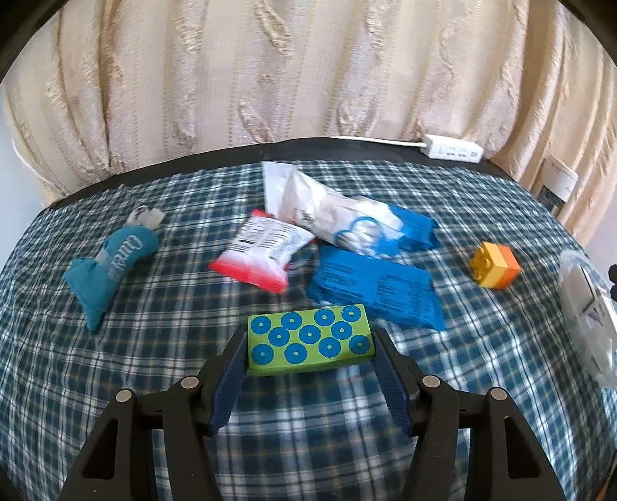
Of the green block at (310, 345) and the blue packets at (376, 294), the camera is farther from the blue packets.
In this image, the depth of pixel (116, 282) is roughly 158 mm.
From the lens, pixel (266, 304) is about 172 mm away.
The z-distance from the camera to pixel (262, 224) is 203 mm.
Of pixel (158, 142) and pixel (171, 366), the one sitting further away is pixel (158, 142).
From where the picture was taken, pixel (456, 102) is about 377 mm away.
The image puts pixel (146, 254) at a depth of 189 mm.
